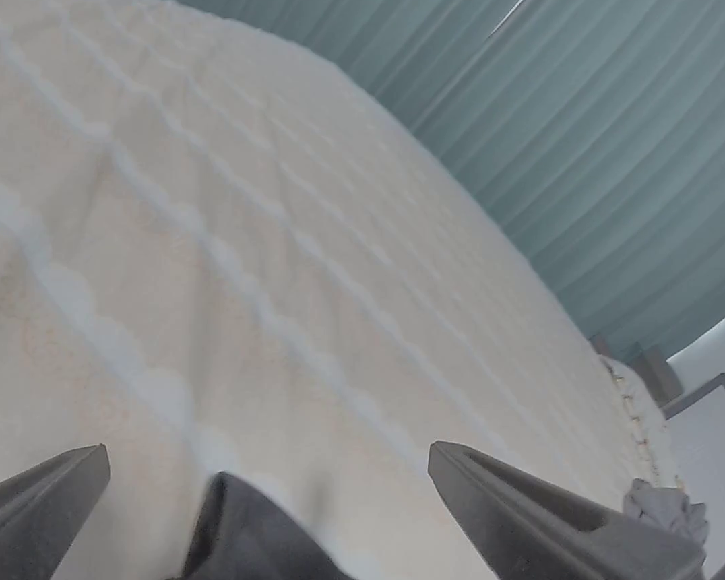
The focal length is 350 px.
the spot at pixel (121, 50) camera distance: 23 cm
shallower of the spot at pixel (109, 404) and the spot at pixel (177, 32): the spot at pixel (109, 404)
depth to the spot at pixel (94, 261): 11 cm
